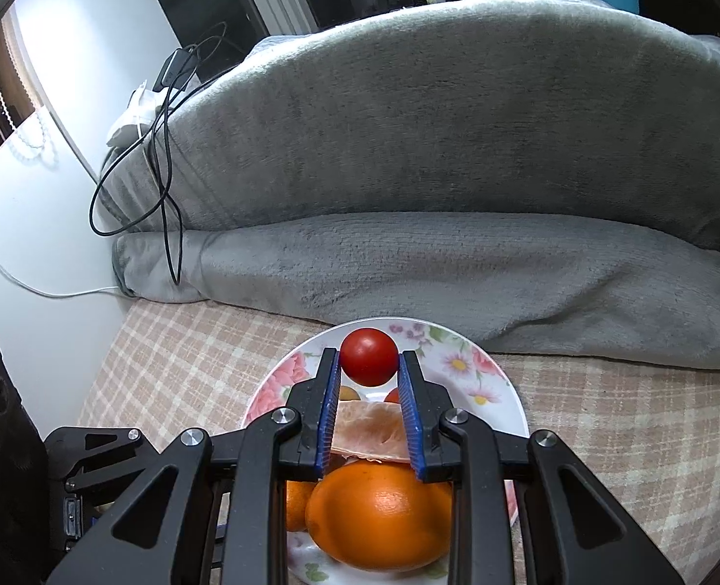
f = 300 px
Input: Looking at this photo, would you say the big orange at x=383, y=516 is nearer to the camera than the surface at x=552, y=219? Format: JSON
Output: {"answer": true}
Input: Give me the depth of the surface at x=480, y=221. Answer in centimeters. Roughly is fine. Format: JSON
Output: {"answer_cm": 16}
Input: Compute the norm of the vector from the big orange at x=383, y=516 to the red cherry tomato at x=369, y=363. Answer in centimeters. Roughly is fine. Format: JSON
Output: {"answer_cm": 7}
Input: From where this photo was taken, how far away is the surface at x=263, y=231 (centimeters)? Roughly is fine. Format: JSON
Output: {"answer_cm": 24}
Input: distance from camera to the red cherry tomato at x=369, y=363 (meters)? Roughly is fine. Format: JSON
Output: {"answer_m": 0.11}
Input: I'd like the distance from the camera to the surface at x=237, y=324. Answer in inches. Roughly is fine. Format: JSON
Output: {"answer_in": 11}
